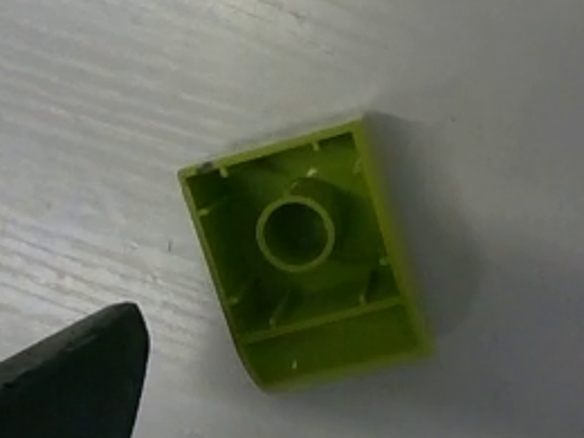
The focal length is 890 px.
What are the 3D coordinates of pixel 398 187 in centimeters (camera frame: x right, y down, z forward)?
(2.0, -0.6, 16.3)

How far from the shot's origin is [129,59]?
0.166 m

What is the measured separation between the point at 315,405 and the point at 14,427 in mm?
80

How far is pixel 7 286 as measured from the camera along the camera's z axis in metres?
0.180

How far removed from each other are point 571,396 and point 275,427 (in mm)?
59

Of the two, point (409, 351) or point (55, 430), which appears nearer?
point (55, 430)

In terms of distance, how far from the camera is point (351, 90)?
16.0 centimetres

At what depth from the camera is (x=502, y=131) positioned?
0.516ft

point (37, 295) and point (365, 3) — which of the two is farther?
point (37, 295)

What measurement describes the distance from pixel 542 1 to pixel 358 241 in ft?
0.174

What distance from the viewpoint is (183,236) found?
0.563ft

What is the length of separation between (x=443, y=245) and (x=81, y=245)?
69 millimetres

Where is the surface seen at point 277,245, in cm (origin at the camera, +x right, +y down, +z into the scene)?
(-0.2, 0.5, 15.1)

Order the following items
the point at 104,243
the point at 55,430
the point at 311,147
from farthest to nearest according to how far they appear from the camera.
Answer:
the point at 104,243 > the point at 311,147 > the point at 55,430

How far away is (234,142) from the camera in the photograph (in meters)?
0.166

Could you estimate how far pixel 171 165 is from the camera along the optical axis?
16.9 cm

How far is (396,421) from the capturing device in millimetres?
173
